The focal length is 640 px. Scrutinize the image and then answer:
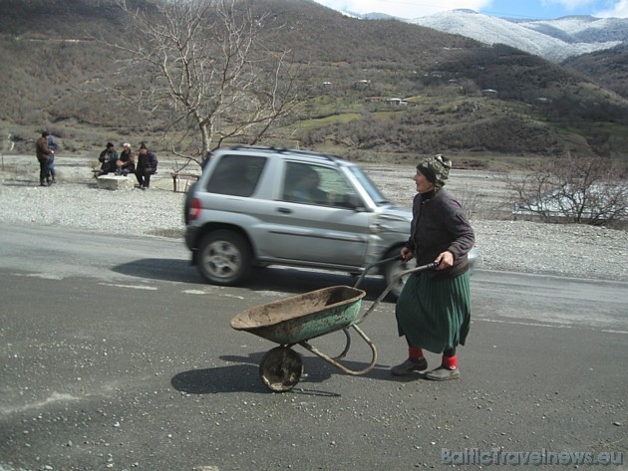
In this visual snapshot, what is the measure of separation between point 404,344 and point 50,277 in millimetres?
4870

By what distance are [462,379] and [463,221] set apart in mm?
1476

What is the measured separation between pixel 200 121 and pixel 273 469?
63.0 feet

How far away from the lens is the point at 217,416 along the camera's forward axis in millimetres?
4562

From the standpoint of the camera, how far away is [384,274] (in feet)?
28.2

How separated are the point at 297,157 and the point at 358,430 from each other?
16.4 ft

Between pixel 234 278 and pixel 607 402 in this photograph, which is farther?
pixel 234 278

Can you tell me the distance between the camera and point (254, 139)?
22.4m

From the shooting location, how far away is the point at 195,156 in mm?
25906

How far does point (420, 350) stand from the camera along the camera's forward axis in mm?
5543

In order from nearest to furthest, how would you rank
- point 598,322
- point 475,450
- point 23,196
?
point 475,450 < point 598,322 < point 23,196

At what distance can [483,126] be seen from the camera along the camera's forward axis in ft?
225

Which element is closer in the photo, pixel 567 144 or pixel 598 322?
pixel 598 322

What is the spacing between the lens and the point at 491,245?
47.5 ft

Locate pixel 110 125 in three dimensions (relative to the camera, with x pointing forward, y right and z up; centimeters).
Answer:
(6700, -2150, 1156)

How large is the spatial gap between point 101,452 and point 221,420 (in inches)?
34.1

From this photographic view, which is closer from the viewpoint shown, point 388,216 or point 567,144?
point 388,216

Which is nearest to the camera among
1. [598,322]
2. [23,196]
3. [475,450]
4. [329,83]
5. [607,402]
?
[475,450]

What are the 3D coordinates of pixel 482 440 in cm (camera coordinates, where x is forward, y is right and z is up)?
(450, 120, -146)

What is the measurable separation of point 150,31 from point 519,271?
50.6 ft

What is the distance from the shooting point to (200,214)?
8672 millimetres

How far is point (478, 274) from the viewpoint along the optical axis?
1108cm

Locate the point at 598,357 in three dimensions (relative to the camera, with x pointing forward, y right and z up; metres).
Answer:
(6.58, 2.95, -1.27)
